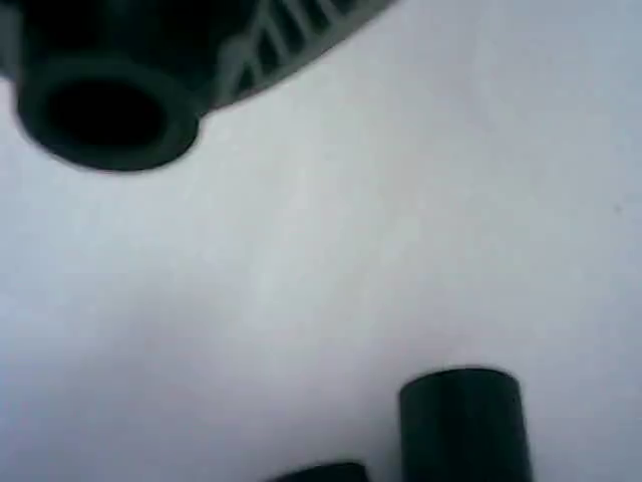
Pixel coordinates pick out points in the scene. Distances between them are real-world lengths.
distance from the spot at pixel (94, 204) to the spot at pixel (185, 181)?
Answer:
3.8 cm
Where along the depth axis is the spot at pixel (94, 204), counting from the camera?
Answer:
17.8 cm
Would you say the spot at pixel (102, 192) sits under 30 cm away from the camera? Yes or no?
Answer:
yes
Depth of the spot at pixel (185, 181) from the viewer?
Answer:
17.2 cm
